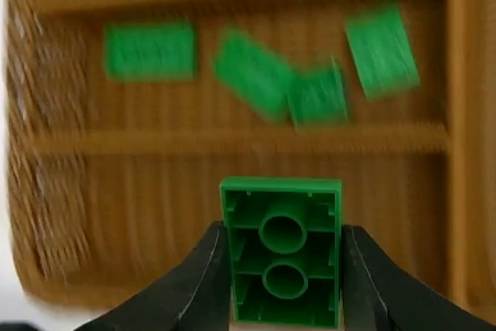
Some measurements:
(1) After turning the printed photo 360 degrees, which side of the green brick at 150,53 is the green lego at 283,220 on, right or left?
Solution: right
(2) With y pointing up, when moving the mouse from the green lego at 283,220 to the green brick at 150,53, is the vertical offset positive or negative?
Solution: positive
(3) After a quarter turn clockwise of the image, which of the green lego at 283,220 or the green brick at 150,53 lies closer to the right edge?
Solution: the green brick
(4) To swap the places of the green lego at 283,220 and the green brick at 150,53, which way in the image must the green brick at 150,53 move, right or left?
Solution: right
